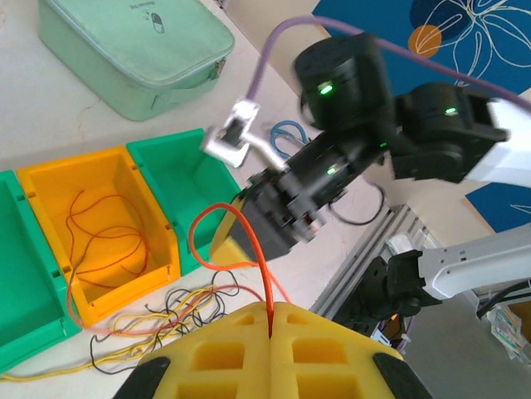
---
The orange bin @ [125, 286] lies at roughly 37.1cm from the camera.
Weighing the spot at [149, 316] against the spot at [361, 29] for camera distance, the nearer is the spot at [149, 316].
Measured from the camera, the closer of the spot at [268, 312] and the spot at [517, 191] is the spot at [268, 312].
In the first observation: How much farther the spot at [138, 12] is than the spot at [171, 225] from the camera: 12.3cm.
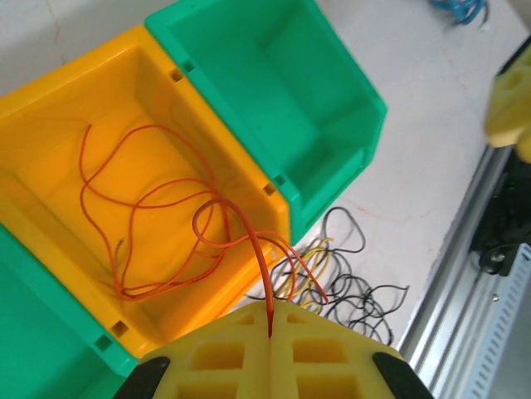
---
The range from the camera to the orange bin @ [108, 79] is 19.4cm.
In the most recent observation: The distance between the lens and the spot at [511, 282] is 42.4cm.
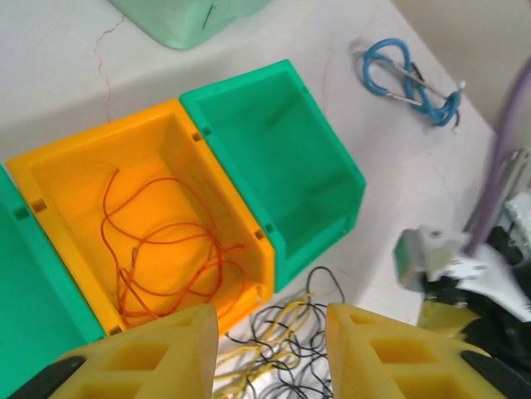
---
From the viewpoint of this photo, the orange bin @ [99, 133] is 21.8cm away.
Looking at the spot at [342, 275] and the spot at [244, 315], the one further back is the spot at [342, 275].
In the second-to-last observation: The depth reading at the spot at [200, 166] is 25.4cm.
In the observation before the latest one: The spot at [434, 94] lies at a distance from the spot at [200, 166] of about 31.4cm.
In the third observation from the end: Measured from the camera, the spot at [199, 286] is 46.2cm away.
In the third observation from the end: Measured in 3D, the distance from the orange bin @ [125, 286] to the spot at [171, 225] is 8.5cm.
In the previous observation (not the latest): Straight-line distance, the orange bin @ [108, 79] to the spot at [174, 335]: 16.4cm.
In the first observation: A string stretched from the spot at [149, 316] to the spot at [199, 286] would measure 7.8cm.
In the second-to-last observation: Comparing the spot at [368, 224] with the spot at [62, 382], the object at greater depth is the spot at [368, 224].
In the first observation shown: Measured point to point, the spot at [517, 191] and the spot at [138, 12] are 78.0cm apart.
